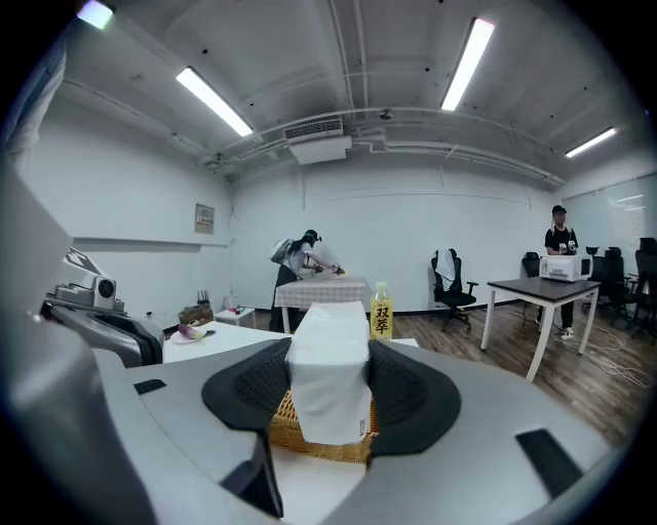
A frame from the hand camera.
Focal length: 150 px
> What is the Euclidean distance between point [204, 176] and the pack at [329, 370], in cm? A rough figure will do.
363 cm.
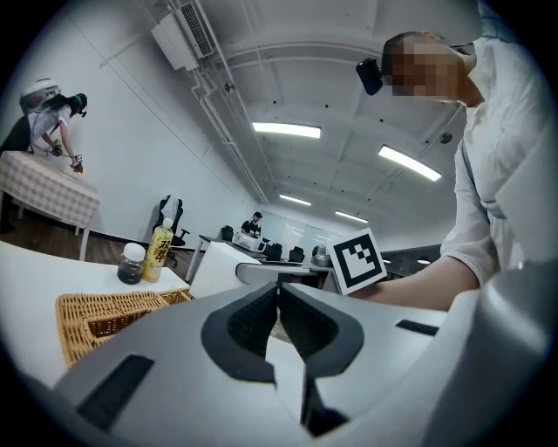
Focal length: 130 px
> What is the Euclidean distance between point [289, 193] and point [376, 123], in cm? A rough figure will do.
430 cm.
